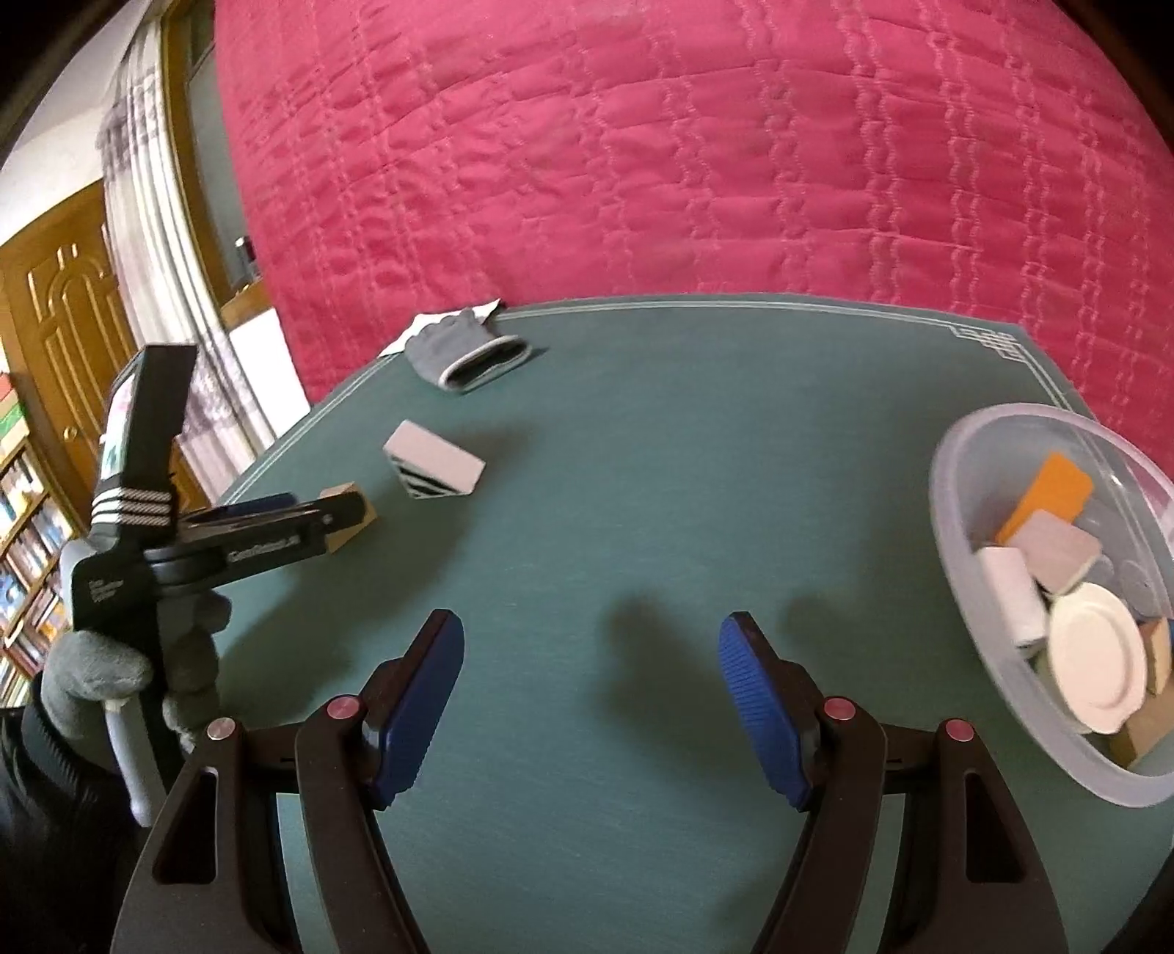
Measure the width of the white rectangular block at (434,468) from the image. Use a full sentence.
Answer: The white rectangular block at (434,468) has a width of 3.9 centimetres.
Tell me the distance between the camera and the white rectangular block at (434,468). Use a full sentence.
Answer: The scene depth at the white rectangular block at (434,468) is 25.4 centimetres.
